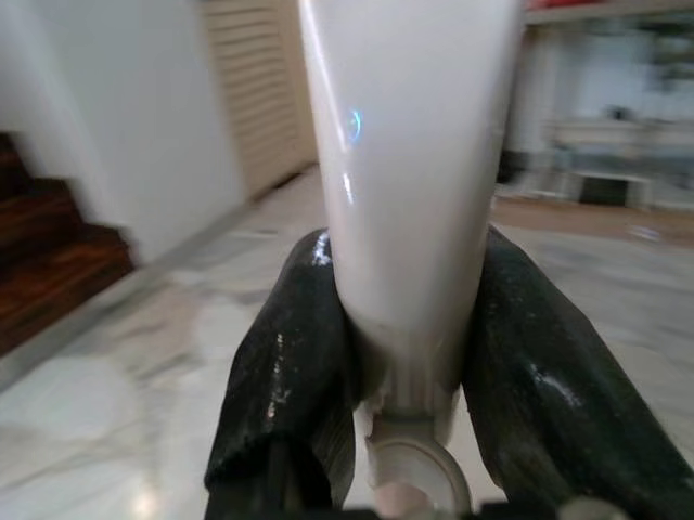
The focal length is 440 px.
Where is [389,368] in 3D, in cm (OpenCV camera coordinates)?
(0.6, 1.7, 6.6)

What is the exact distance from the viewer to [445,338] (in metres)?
0.063

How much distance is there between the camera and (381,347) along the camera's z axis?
6.4cm

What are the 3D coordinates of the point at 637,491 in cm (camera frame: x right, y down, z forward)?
(5.0, 4.1, 7.7)

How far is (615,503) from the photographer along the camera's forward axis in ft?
0.260

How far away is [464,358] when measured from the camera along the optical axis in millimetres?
69

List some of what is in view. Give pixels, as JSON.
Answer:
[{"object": "dustpan handle", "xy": [400, 163]}]

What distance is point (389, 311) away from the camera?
60mm

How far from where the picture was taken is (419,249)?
5.6 cm

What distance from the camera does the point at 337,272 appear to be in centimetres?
6.3

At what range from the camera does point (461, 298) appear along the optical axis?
0.060m
